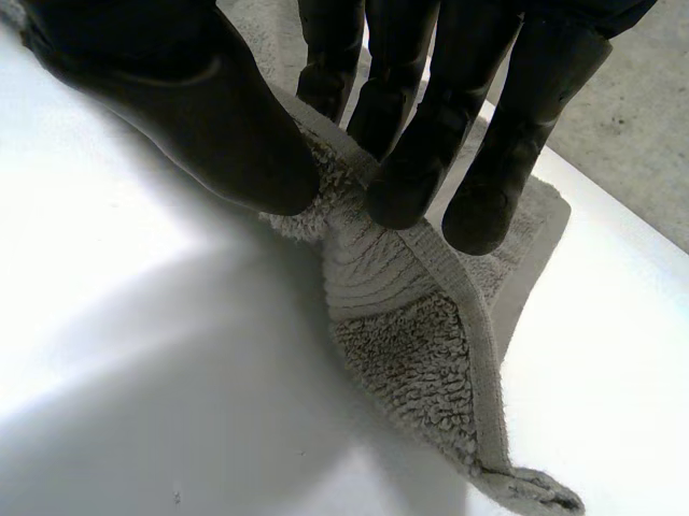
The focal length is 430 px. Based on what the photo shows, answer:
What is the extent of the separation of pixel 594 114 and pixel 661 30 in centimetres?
11.0

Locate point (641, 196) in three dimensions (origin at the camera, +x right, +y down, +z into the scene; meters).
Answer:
(0.400, -0.078, 0.560)

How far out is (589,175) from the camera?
23.14 inches

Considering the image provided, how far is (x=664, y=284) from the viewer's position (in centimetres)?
47.1

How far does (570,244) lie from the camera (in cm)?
45.0

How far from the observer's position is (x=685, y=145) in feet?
1.70

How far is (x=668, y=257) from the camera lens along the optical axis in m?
0.52

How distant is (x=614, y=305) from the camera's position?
41.4 cm

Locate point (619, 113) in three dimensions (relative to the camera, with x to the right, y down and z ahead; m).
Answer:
(0.366, -0.185, 0.551)

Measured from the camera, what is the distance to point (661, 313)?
435mm

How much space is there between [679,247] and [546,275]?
28.7 centimetres

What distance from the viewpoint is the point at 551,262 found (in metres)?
0.42

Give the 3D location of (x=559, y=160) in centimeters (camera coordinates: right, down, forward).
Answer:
(30.6, -13.2, 59.0)

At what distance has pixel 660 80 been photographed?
0.52 metres
